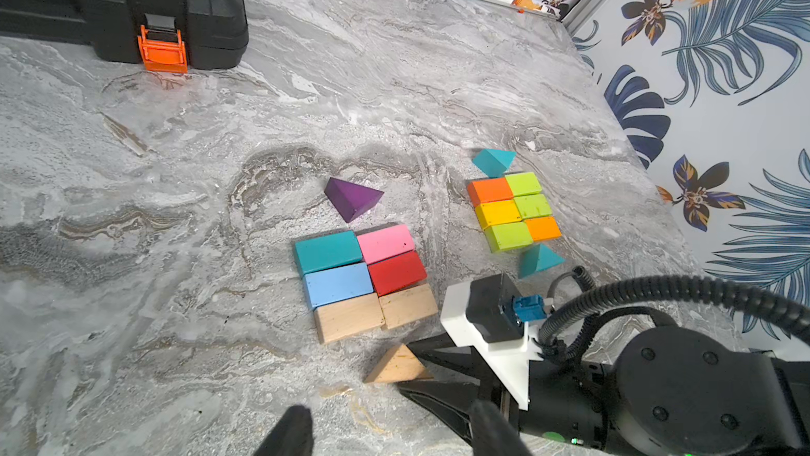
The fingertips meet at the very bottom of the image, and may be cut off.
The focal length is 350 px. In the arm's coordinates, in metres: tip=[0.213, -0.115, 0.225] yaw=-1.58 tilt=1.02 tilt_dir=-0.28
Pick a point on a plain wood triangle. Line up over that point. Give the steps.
Plain wood triangle: pixel (399, 366)
Going straight down, the gripper lands at: (282, 427)
Offset right in the picture ≈ 0.094 m
Offset up in the picture ≈ 0.046 m
Picture right, in the arm's axes = (cos(yaw), sin(yaw)) = (cos(-1.58), sin(-1.58)) = (-0.009, -1.000)
Picture up, in the arm's axes = (-sin(yaw), cos(yaw)) = (1.000, -0.009)
Move = offset right × picture right + offset up × picture up = 0.094 × (-0.009, -1.000) + 0.046 × (1.000, -0.009) = (0.045, -0.094) m
New position = tip + move = (0.213, -0.115) + (0.045, -0.094) = (0.258, -0.209) m
Length of the move = √(0.045² + (-0.094)²) = 0.104 m
Already lined up (within 0.02 m)? 0.104 ≥ 0.02, so no
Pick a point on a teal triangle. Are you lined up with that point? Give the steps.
Teal triangle: pixel (541, 258)
Going straight down, the gripper lands at: (282, 427)
Offset right in the picture ≈ 0.276 m
Offset up in the picture ≈ 0.170 m
Picture right, in the arm's axes = (cos(yaw), sin(yaw)) = (cos(-1.58), sin(-1.58)) = (-0.009, -1.000)
Picture up, in the arm's axes = (-sin(yaw), cos(yaw)) = (1.000, -0.009)
Move = offset right × picture right + offset up × picture up = 0.276 × (-0.009, -1.000) + 0.170 × (1.000, -0.009) = (0.168, -0.278) m
New position = tip + move = (0.213, -0.115) + (0.168, -0.278) = (0.381, -0.393) m
Length of the move = √(0.168² + (-0.278)²) = 0.325 m
Lined up (within 0.02 m)? 0.325 ≥ 0.02, so no
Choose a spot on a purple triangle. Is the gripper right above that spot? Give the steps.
Purple triangle: pixel (351, 197)
Going straight down, the gripper lands at: (282, 427)
Offset right in the picture ≈ 0.039 m
Offset up in the picture ≈ 0.199 m
Picture right, in the arm's axes = (cos(yaw), sin(yaw)) = (cos(-1.58), sin(-1.58)) = (-0.009, -1.000)
Picture up, in the arm's axes = (-sin(yaw), cos(yaw)) = (1.000, -0.009)
Move = offset right × picture right + offset up × picture up = 0.039 × (-0.009, -1.000) + 0.199 × (1.000, -0.009) = (0.199, -0.041) m
New position = tip + move = (0.213, -0.115) + (0.199, -0.041) = (0.412, -0.156) m
Length of the move = √(0.199² + (-0.041)²) = 0.203 m
Lined up (within 0.02 m)? 0.203 ≥ 0.02, so no
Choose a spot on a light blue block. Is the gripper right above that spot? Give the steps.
Light blue block: pixel (337, 284)
Going straight down, the gripper lands at: (282, 427)
Offset right in the picture ≈ 0.031 m
Offset up in the picture ≈ 0.108 m
Picture right, in the arm's axes = (cos(yaw), sin(yaw)) = (cos(-1.58), sin(-1.58)) = (-0.009, -1.000)
Picture up, in the arm's axes = (-sin(yaw), cos(yaw)) = (1.000, -0.009)
Move = offset right × picture right + offset up × picture up = 0.031 × (-0.009, -1.000) + 0.108 × (1.000, -0.009) = (0.108, -0.032) m
New position = tip + move = (0.213, -0.115) + (0.108, -0.032) = (0.321, -0.147) m
Length of the move = √(0.108² + (-0.032)²) = 0.113 m
Lined up (within 0.02 m)? 0.113 ≥ 0.02, so no
